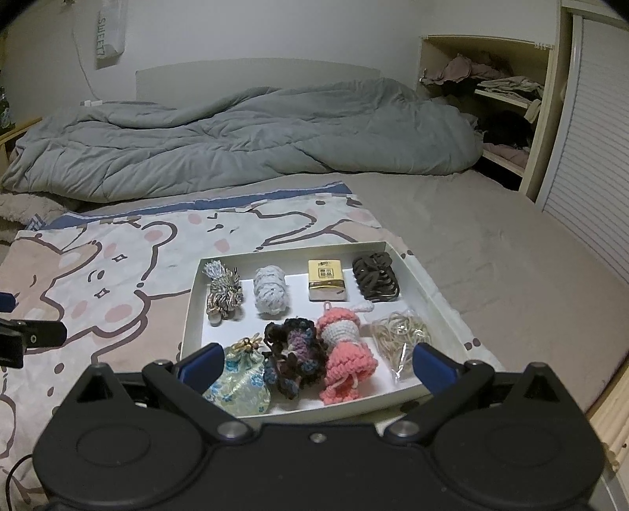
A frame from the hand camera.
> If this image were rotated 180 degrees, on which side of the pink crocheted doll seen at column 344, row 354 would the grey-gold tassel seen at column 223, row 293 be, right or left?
right
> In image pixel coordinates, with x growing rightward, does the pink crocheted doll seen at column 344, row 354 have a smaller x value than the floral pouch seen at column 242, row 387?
no
